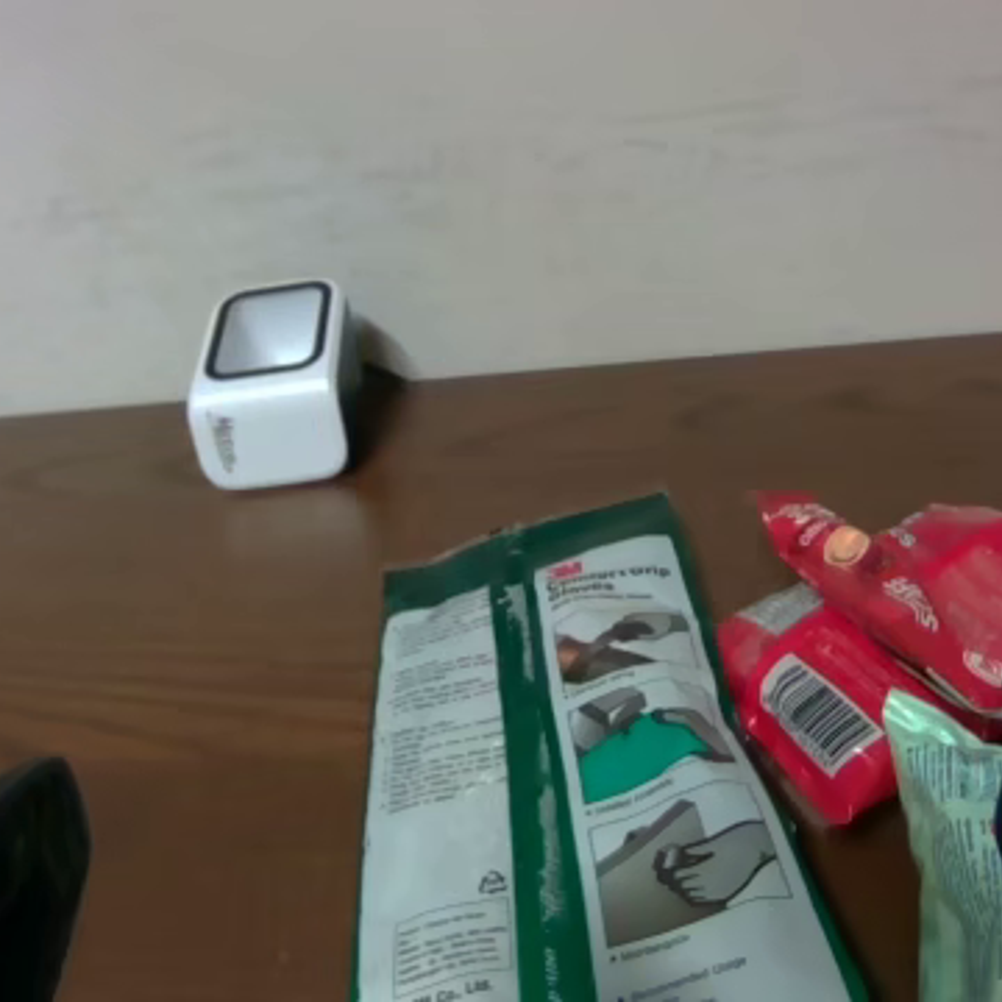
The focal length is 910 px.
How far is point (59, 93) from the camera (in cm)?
56.4
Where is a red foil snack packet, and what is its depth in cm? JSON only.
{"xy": [816, 677], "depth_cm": 29.0}
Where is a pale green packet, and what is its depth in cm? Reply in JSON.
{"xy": [958, 903], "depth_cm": 21.9}
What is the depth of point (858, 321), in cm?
58.8
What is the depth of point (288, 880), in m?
0.294
